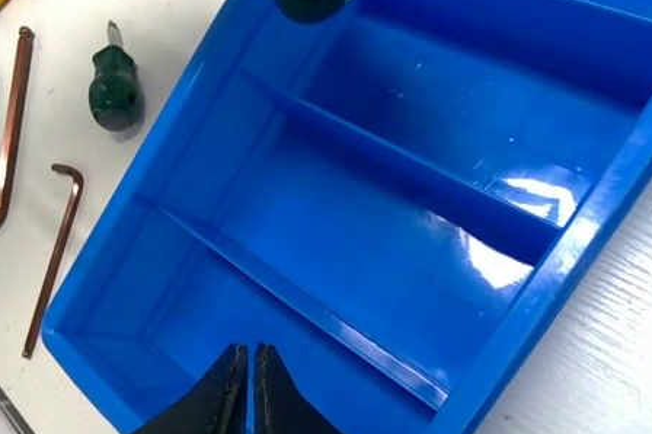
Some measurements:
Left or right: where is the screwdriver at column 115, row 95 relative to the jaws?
Left.
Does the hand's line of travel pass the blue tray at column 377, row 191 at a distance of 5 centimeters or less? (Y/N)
N.
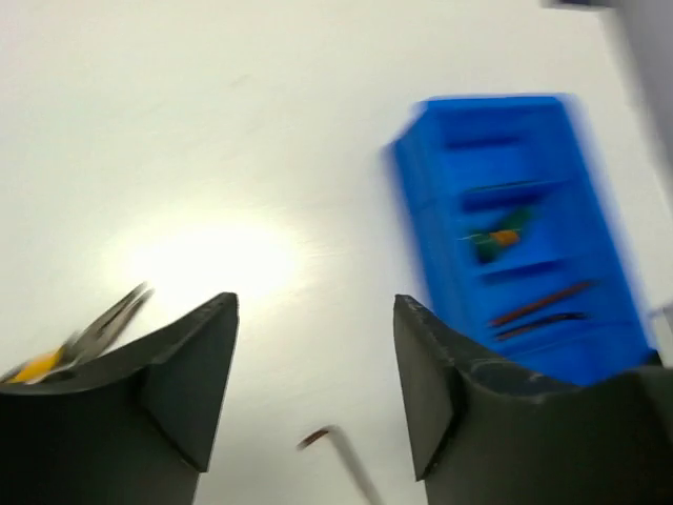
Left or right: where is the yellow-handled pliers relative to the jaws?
Left.
